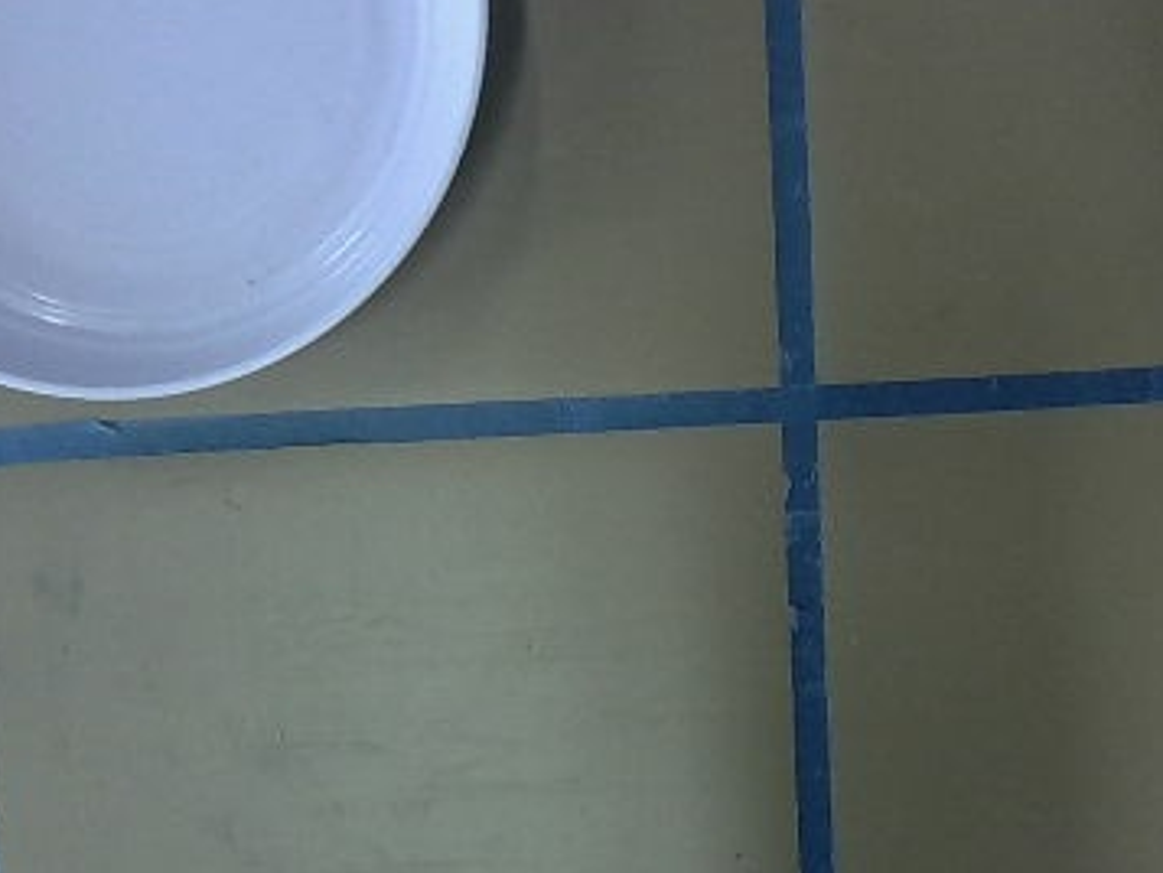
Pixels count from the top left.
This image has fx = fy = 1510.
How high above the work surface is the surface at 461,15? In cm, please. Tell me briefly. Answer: Its height is 1.7 centimetres.
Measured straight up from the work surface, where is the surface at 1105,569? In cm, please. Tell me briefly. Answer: Its height is 0.0 centimetres.
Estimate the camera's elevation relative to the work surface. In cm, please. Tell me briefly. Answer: It's 41.7 centimetres up.
